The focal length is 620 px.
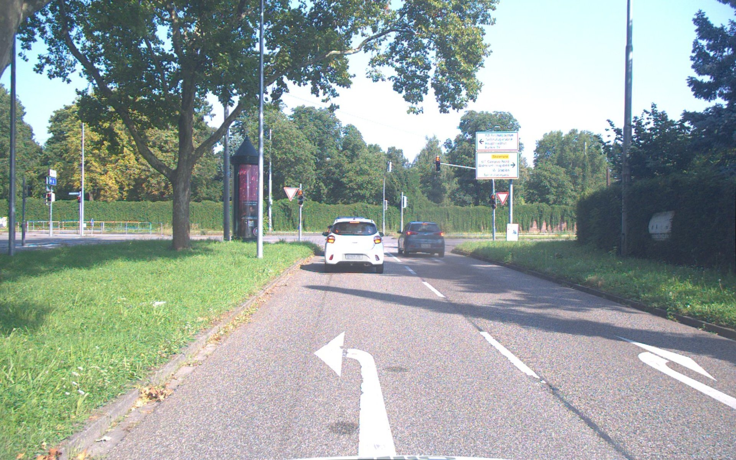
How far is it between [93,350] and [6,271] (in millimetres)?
9810

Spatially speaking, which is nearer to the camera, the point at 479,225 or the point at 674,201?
the point at 674,201

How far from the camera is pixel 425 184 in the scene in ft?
261

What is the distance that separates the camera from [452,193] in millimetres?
76759

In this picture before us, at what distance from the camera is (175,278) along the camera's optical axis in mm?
12271

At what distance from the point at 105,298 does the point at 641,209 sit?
1765 centimetres

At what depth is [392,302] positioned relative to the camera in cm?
1127

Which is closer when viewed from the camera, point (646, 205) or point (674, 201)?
point (674, 201)

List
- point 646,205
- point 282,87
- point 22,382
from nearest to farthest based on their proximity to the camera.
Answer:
point 22,382
point 646,205
point 282,87

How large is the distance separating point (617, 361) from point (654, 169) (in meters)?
16.0

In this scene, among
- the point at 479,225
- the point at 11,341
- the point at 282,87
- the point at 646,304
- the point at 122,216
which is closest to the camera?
the point at 11,341

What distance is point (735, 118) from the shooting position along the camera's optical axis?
15.8 m

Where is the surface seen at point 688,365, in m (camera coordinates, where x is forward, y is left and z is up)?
(6.69, -3.40, -1.44)

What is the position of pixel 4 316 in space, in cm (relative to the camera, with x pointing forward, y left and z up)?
(755, 451, -104)

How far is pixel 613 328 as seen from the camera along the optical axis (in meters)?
9.05

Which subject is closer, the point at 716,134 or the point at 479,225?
the point at 716,134

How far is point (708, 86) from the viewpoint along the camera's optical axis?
717 inches

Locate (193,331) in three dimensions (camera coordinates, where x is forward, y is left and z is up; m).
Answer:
(7.44, 2.17, -1.21)

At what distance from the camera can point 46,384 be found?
14.9ft

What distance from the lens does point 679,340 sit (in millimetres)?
8180

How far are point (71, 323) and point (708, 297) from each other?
1000 centimetres

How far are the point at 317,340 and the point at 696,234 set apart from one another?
13.5 meters

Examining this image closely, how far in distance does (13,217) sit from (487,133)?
22.2 m
